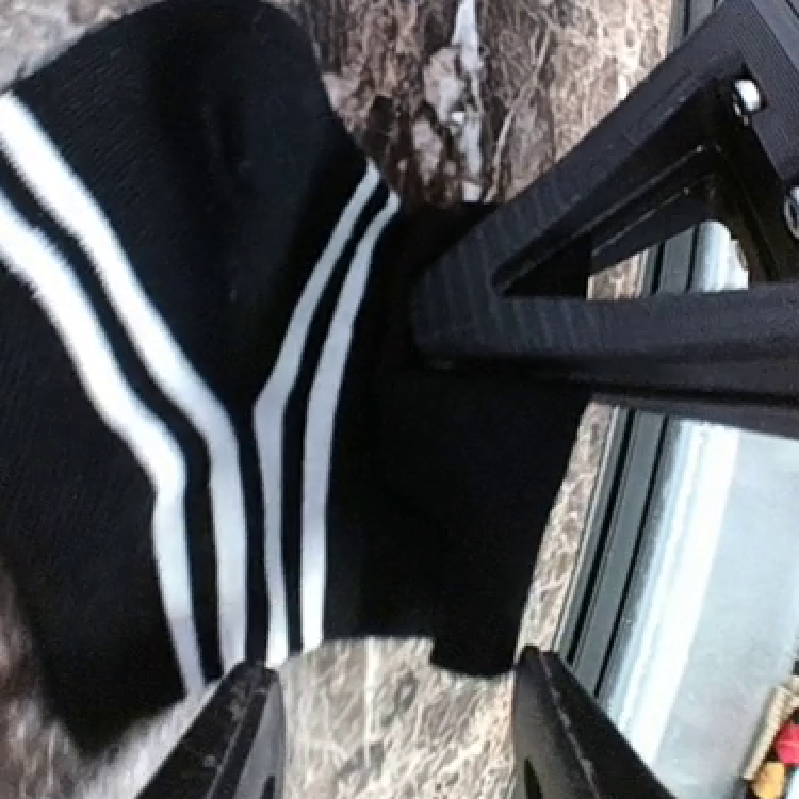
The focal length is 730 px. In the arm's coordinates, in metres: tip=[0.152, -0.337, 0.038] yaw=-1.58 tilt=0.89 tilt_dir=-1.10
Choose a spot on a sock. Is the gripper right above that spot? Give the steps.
Sock: pixel (128, 299)
Going straight down, the gripper lands at: (286, 635)
Offset right in the image ≈ -0.025 m
Offset up in the image ≈ 0.055 m
Image right, in the arm's axes = (cos(yaw), sin(yaw)) = (cos(-1.58), sin(-1.58)) = (-0.009, -1.000)
Image up, in the arm's axes = (-sin(yaw), cos(yaw)) = (1.000, -0.009)
Move = offset right × image right + offset up × image up = -0.025 × (-0.009, -1.000) + 0.055 × (1.000, -0.009) = (0.055, 0.025) m
Goal = tip + move = (0.152, -0.337) + (0.055, 0.025) = (0.207, -0.312) m
Distance to move = √(0.055² + 0.025²) = 0.060 m
Lined up (within 0.02 m)? 0.060 ≥ 0.02, so no
